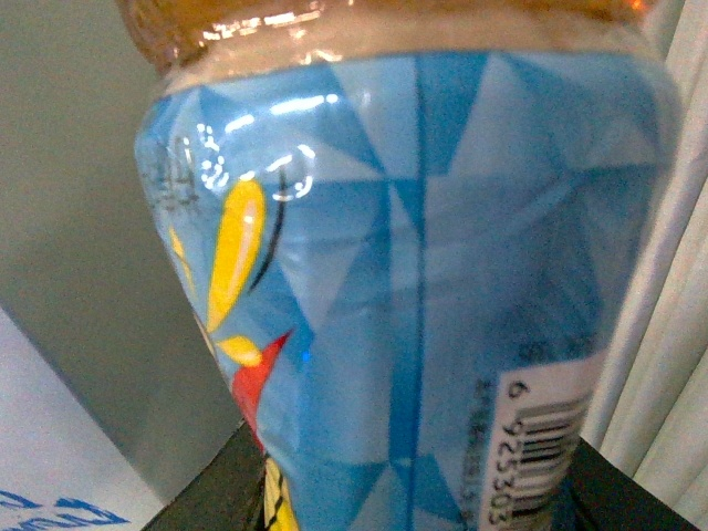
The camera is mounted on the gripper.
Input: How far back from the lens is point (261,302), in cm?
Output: Around 6.1 cm
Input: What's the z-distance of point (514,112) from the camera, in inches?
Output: Around 2.2 in
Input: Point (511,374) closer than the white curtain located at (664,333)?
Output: Yes
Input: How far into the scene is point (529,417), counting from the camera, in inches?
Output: Around 2.6 in
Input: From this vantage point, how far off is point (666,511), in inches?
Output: Around 2.4 in
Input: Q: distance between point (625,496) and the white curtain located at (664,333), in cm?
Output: Around 31.3 cm
